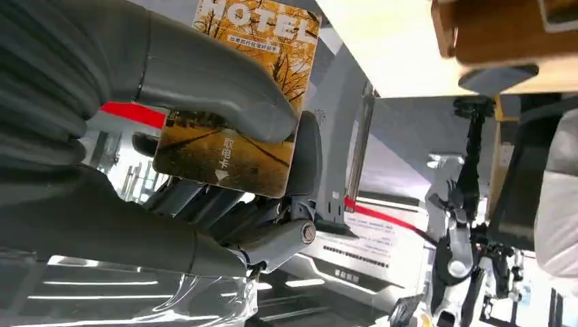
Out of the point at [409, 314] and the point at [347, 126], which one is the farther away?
point at [409, 314]
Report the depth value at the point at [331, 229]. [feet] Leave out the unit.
4.3
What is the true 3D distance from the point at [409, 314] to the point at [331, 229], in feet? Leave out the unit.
14.8
